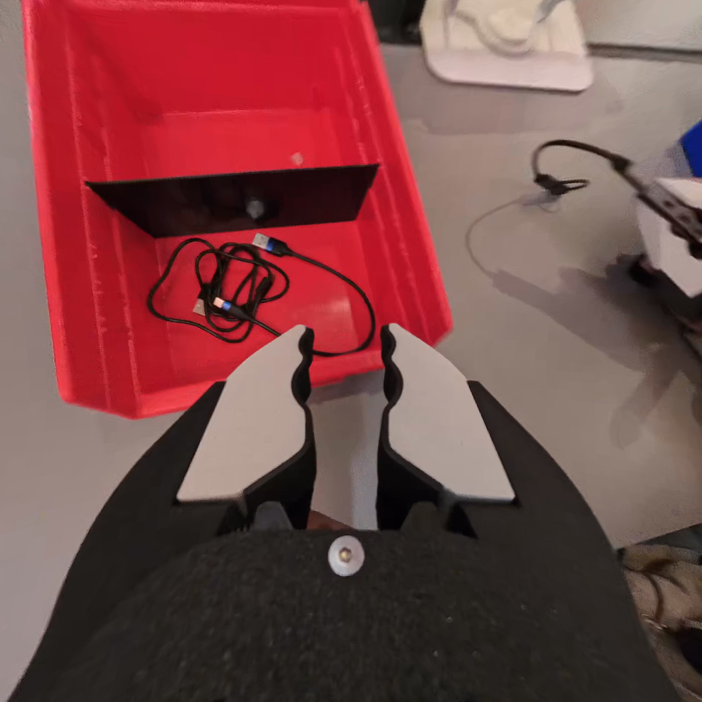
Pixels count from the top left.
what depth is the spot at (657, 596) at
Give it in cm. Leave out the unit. 32.4
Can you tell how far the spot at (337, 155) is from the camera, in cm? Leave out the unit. 30.1
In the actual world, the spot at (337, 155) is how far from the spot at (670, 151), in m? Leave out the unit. 0.445
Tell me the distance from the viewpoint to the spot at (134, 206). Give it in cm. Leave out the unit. 21.1
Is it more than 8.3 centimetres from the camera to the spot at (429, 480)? no
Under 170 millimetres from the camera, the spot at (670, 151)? no
